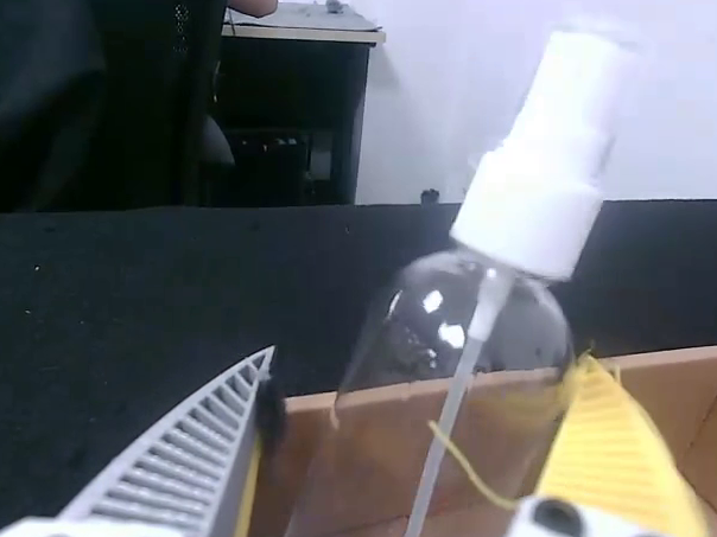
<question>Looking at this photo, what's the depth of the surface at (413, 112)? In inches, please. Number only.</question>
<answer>63.1</answer>
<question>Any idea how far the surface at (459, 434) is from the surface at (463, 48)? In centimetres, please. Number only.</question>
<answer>137.5</answer>
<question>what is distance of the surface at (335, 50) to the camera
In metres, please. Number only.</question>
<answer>1.639</answer>
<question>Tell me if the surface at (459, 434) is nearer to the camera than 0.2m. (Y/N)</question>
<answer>Y.</answer>
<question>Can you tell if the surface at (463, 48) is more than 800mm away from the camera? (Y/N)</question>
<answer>Y.</answer>
